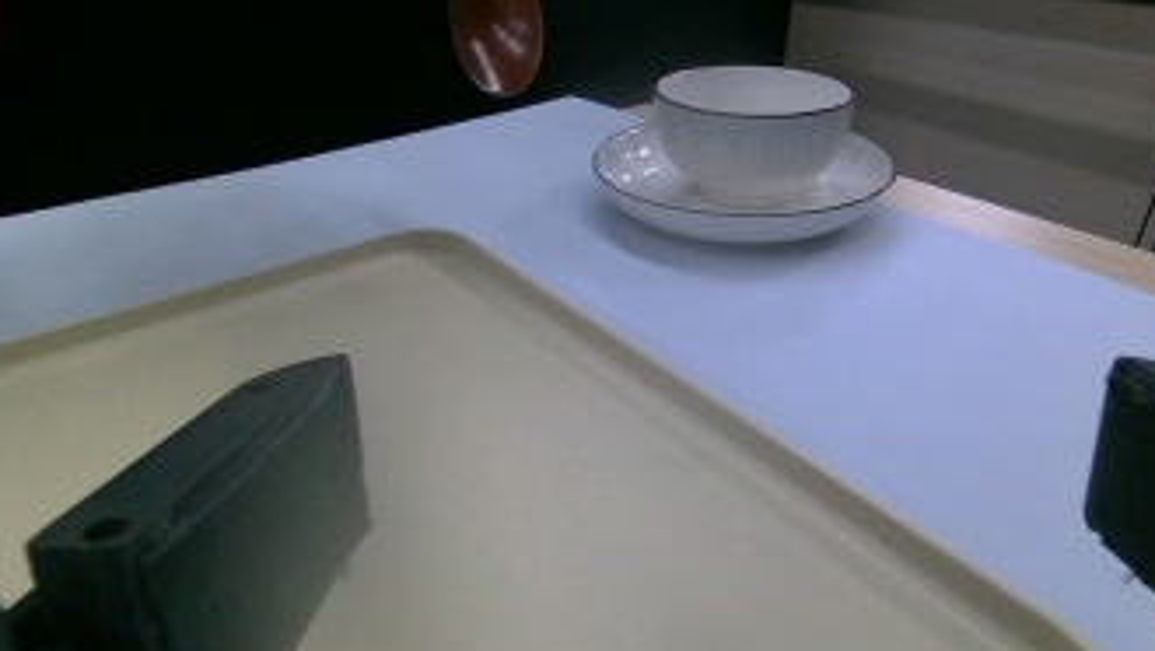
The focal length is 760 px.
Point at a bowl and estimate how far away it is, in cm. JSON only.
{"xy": [754, 120], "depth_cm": 38.9}
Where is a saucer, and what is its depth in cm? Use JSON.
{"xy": [799, 218], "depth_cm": 39.2}
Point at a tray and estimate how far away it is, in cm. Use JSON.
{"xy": [624, 586], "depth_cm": 22.4}
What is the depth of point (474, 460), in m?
0.270
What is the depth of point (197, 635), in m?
0.059
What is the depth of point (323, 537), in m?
0.077
